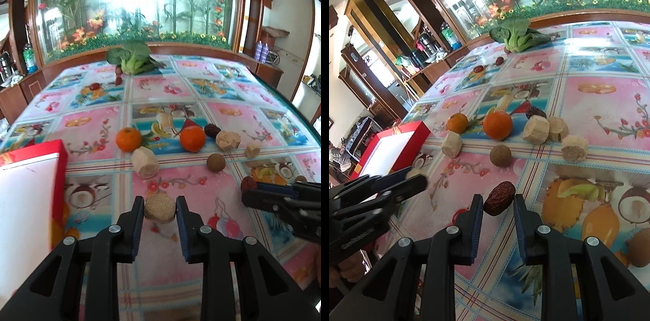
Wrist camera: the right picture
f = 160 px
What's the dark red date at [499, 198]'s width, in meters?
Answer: 0.017 meters
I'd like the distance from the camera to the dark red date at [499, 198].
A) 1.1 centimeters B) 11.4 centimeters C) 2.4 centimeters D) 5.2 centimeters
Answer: B)
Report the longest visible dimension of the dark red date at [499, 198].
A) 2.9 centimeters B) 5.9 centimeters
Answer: A)
